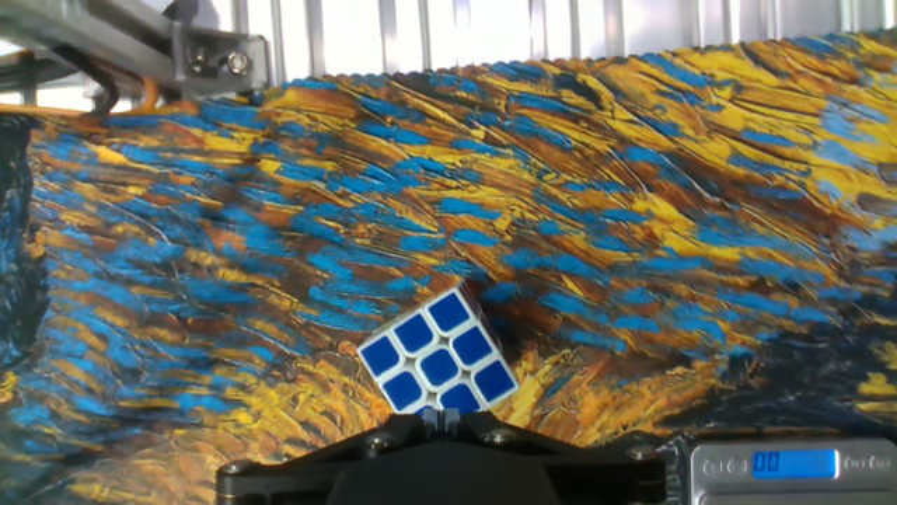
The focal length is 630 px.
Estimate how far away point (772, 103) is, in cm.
33.2
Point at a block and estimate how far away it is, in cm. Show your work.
Pixel: (430, 357)
Edges: (383, 391), (492, 337)
Size in pixels = √((492 - 383)² + (391 - 337)²) = 122 px
Real size ≈ 5.5 cm
Distance = focal length × real size / size in pixels = 630 × 5.5 / 122 = 28.4 cm
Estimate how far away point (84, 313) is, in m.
0.345
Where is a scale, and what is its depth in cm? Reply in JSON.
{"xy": [827, 472], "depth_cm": 32.4}
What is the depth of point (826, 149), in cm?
33.2
